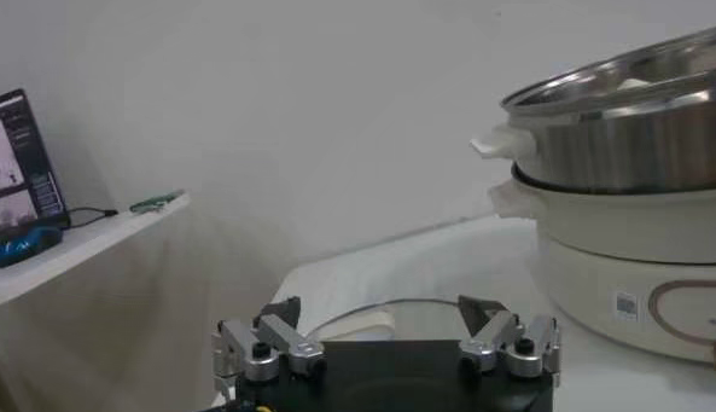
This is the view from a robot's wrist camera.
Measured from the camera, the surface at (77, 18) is 703 mm away.
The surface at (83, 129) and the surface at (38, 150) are 85 mm apart.
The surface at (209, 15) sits 676 mm from the camera.
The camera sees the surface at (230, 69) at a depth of 699 mm.
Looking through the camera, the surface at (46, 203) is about 720 mm away.
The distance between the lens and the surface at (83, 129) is 765 mm.
